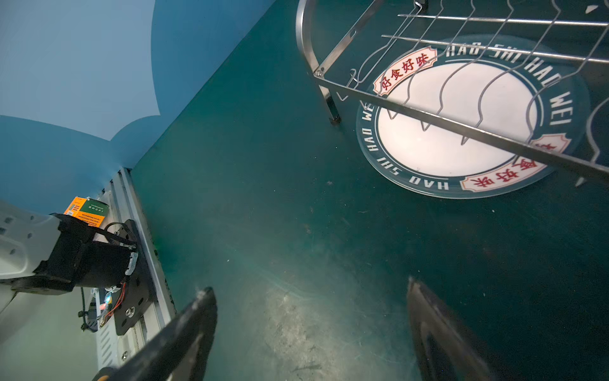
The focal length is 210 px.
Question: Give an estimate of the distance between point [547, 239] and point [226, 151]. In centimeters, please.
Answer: 43.1 centimeters.

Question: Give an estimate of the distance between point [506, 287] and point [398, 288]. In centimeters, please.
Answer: 8.0 centimeters.

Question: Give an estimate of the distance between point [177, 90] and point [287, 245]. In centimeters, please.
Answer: 52.9 centimeters.

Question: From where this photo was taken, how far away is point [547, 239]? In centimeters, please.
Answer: 17.2 centimeters.

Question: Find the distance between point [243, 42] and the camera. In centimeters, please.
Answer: 59.7 centimeters.

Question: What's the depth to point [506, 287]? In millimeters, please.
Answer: 170 millimeters.

